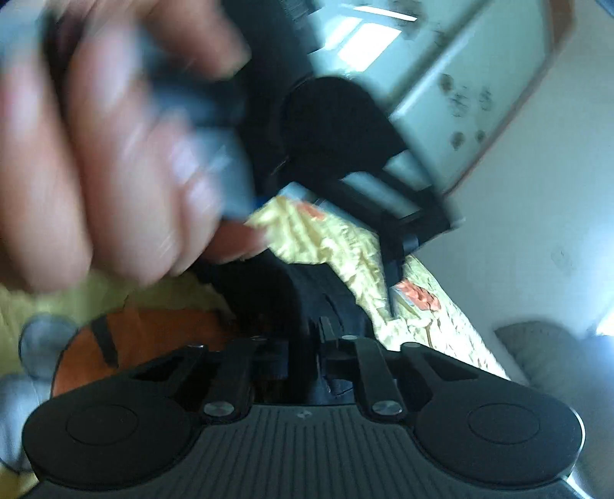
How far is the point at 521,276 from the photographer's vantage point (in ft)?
3.700

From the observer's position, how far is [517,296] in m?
1.124

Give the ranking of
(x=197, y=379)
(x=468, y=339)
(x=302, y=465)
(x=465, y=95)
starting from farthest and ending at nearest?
1. (x=465, y=95)
2. (x=468, y=339)
3. (x=197, y=379)
4. (x=302, y=465)

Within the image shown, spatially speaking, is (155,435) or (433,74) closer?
(155,435)

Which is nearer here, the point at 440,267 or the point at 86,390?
the point at 86,390

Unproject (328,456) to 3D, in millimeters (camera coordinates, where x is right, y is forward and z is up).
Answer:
(4, 44, -35)

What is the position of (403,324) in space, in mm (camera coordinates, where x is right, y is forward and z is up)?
(123, 342, -75)

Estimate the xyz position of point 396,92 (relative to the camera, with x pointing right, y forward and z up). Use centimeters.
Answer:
(36.2, 95.6, 70.4)

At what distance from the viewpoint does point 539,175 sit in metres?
1.085

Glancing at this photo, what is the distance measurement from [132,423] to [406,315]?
1.200 feet

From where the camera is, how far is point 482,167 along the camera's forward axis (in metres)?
1.340

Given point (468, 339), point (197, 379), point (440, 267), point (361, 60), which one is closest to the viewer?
point (197, 379)

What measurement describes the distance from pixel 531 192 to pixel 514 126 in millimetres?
447

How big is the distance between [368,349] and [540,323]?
1466 millimetres

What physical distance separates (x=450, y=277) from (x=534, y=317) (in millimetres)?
529

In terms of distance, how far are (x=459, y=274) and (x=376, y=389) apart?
5.022ft

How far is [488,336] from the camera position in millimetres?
1182

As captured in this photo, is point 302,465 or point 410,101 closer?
point 302,465

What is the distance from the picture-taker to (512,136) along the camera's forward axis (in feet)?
3.957

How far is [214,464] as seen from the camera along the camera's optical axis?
0.040 metres

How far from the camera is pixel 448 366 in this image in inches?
2.96

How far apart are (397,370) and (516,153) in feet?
5.698

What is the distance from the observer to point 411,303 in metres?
0.420
